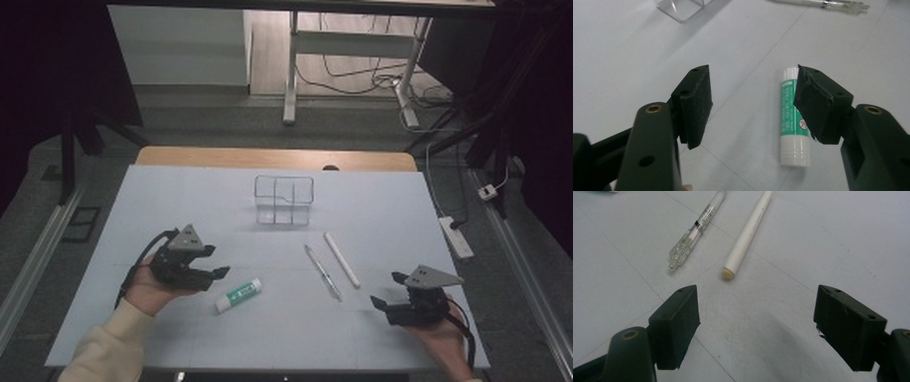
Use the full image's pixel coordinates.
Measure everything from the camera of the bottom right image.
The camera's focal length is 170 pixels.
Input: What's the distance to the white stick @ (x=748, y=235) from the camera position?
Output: About 174 millimetres.
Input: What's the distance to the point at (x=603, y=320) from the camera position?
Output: About 128 millimetres.
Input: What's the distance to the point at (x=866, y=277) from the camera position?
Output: About 160 millimetres.
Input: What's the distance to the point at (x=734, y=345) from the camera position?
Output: About 122 millimetres.
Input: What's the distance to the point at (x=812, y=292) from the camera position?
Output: About 148 millimetres.
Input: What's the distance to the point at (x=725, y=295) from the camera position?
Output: About 144 millimetres.
